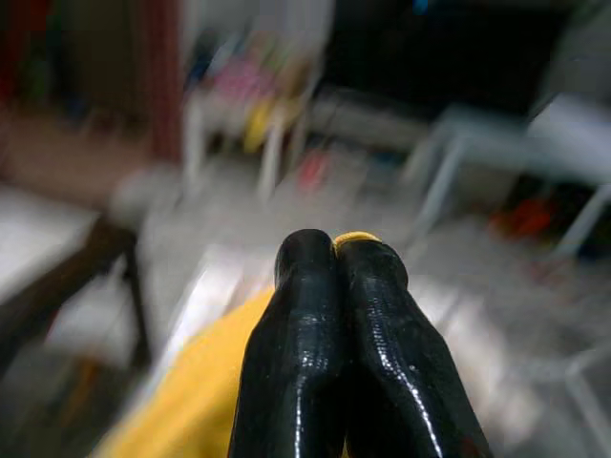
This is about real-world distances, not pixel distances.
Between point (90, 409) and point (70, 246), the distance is 39.8 cm.
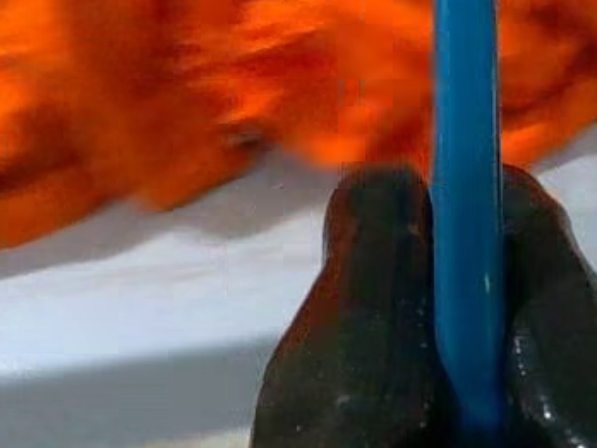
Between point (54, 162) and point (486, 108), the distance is 17.9 cm.
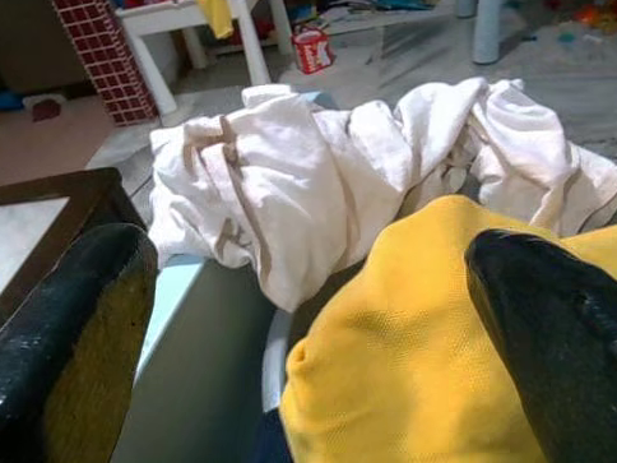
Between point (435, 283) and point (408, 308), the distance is 1.1 cm.
